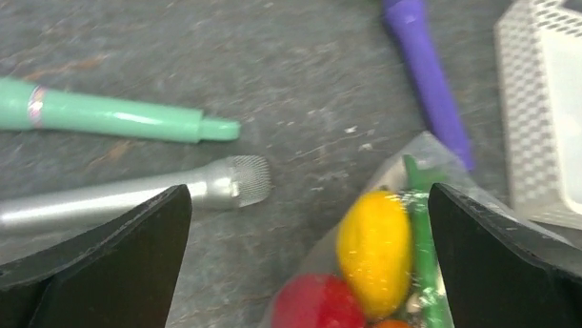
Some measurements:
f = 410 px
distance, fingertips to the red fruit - 6.8in
